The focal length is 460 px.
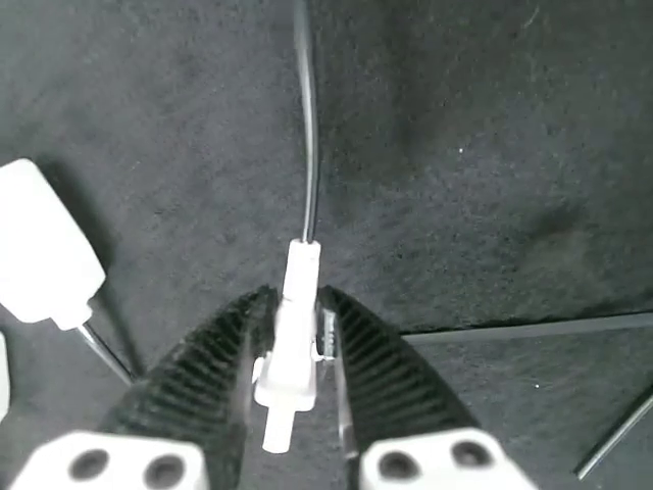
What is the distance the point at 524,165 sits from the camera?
0.15 meters

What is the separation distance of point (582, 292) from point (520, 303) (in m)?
0.02

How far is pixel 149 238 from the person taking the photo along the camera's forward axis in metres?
0.17

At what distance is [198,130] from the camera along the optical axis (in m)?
0.15

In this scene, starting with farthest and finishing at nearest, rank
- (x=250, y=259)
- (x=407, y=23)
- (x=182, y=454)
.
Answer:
(x=250, y=259)
(x=407, y=23)
(x=182, y=454)

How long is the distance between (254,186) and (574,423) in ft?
0.57

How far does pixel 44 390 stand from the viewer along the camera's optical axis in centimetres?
20.5

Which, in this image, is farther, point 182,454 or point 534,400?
point 534,400

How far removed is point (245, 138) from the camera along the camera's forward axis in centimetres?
15.4

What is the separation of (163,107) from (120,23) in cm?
2.6

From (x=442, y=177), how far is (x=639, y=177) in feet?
0.22

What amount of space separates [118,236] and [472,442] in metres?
0.14

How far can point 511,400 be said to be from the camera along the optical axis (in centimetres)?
19.9

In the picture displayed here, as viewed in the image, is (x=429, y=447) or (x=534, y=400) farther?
(x=534, y=400)

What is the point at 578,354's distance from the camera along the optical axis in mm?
188

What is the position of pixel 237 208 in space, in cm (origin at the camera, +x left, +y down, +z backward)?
(3.5, -1.3, -16.4)

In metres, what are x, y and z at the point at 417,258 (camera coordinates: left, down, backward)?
(-0.031, 0.005, -0.172)

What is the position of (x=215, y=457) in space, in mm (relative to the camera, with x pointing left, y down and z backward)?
(21, 37, -81)

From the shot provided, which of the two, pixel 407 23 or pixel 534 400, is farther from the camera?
pixel 534 400

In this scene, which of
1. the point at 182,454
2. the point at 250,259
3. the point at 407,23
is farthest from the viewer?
the point at 250,259

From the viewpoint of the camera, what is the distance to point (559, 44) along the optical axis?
0.462 feet

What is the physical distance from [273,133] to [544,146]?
3.55 inches

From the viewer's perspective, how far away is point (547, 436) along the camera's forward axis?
0.21 meters
